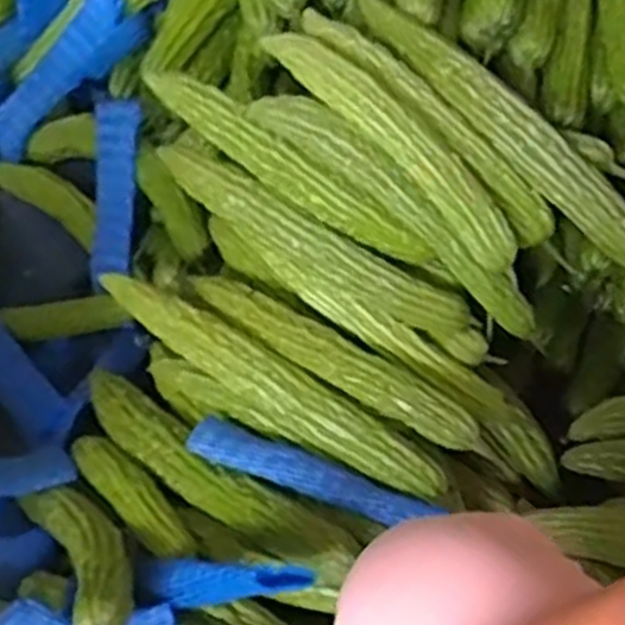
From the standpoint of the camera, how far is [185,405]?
0.893 metres

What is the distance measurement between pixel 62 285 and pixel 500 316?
50.4 centimetres

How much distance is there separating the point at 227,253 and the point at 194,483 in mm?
240

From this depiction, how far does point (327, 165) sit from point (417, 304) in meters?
0.144

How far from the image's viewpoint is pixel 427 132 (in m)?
0.777

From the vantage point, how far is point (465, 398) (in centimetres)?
83.0

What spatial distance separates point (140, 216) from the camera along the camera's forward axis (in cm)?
105.5

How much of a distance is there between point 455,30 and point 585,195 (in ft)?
0.692

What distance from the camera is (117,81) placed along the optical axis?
1.120m

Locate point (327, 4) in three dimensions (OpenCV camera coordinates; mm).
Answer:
(17, -299, 941)

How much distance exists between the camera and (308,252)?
81.5 centimetres

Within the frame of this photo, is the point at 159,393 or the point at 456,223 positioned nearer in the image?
the point at 456,223

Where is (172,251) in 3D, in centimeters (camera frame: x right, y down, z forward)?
(-14.6, -6.3, 100.6)

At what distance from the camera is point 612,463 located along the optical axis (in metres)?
0.829

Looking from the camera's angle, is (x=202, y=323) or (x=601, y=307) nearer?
(x=202, y=323)

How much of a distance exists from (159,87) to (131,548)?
1.309 ft

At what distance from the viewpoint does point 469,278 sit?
31.85 inches

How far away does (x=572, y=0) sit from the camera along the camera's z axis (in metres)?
0.884

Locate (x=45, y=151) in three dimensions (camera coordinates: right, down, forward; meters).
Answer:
(-0.303, -0.181, 1.117)

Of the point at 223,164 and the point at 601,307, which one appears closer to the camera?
the point at 223,164

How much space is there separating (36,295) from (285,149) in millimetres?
388
